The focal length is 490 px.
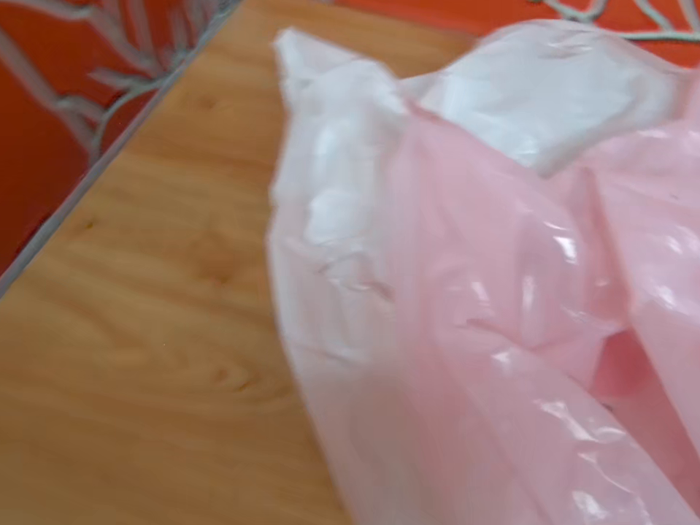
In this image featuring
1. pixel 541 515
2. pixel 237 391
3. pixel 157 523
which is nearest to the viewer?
pixel 541 515

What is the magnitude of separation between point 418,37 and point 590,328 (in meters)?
0.323

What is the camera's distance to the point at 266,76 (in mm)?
411

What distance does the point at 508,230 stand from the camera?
19.1 centimetres

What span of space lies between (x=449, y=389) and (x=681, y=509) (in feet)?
0.282

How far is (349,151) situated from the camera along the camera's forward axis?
0.247 m

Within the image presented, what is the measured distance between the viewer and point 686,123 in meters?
0.272

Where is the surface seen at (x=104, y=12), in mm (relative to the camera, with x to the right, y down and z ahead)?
(-166, -161, 367)

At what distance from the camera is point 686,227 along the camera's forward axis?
9.06 inches

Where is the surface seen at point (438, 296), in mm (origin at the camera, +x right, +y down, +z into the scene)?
(36, 13, 189)

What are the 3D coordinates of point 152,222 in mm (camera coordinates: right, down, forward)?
(-124, -24, 334)

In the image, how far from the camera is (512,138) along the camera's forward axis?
0.299 meters

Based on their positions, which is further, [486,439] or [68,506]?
[68,506]

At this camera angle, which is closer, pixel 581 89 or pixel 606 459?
pixel 606 459

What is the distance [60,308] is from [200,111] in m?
0.167

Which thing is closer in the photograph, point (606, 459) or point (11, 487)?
point (606, 459)

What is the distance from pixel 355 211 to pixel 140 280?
0.494 ft

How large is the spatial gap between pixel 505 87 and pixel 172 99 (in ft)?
0.820

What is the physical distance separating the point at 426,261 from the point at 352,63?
0.114 meters

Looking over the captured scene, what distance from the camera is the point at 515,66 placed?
12.35 inches

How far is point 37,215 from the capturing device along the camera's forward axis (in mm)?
352

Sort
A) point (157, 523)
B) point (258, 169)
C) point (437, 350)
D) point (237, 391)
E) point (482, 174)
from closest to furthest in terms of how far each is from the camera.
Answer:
point (437, 350), point (482, 174), point (157, 523), point (237, 391), point (258, 169)

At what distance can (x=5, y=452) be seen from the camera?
260mm
